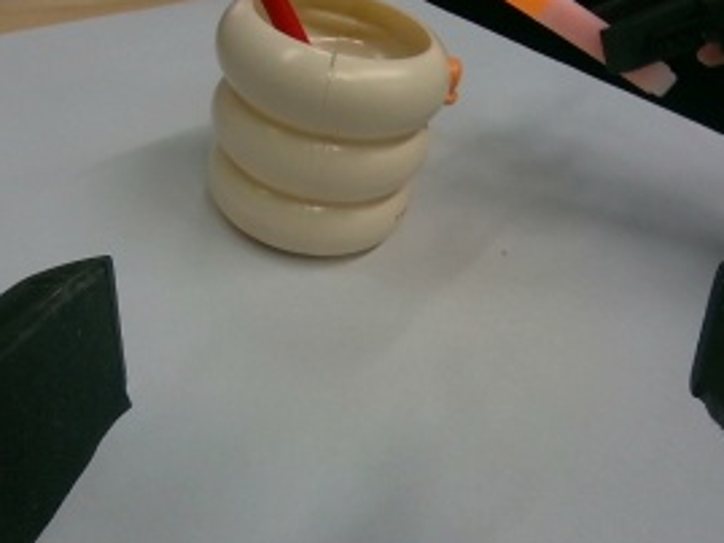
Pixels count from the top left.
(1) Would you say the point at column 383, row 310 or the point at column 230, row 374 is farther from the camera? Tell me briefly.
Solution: the point at column 383, row 310
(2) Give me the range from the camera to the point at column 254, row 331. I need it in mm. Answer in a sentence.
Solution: It's about 241 mm away.
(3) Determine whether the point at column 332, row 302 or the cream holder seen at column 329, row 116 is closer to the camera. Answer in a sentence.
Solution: The cream holder seen at column 329, row 116 is closest.
